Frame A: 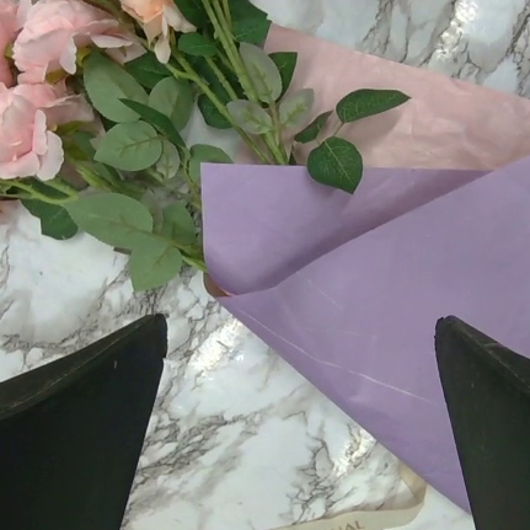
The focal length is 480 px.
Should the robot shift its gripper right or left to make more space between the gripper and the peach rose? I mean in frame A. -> right
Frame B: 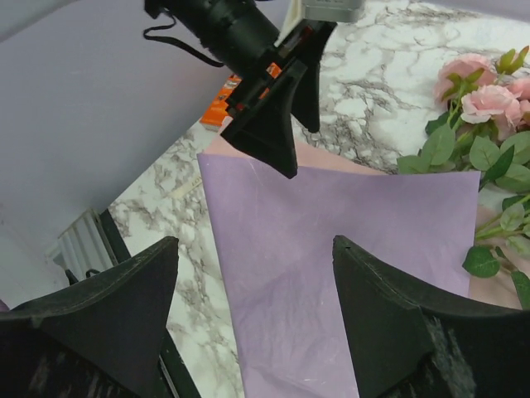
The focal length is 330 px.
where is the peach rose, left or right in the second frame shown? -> right
